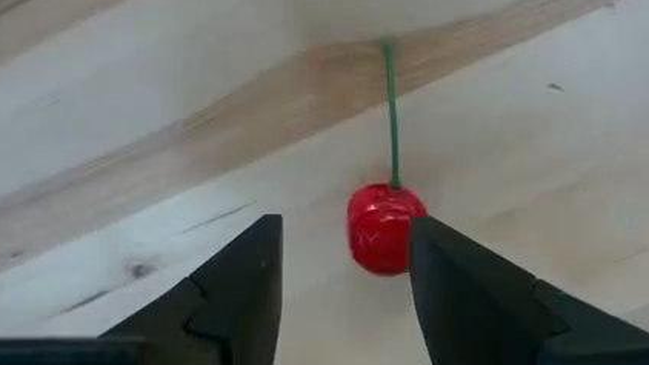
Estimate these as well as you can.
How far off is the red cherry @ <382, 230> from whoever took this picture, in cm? 13.2 cm.
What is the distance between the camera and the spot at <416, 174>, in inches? 5.8 in.
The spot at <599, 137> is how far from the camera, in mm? 144 mm.
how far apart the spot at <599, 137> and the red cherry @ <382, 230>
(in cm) 6.9 cm.
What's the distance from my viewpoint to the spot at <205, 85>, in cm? 14.1 cm.
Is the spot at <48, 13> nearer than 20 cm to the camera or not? Yep.
